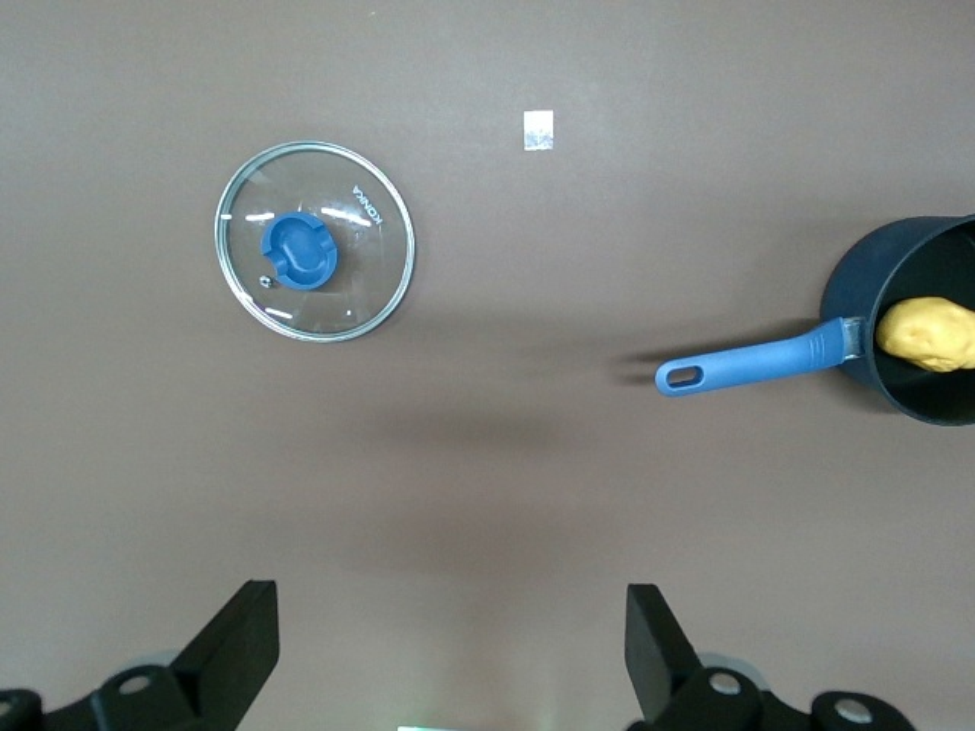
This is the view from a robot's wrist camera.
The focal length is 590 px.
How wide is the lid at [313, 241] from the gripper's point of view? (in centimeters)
That'd be about 17.0 centimeters.
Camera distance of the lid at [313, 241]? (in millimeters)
That's 467 millimeters.
